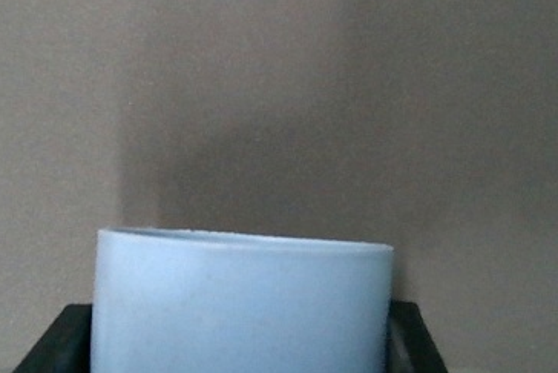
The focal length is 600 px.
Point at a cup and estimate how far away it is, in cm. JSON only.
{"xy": [238, 344], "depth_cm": 11.6}
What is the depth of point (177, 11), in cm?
19.5
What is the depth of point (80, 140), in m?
0.195
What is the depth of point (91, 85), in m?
0.195
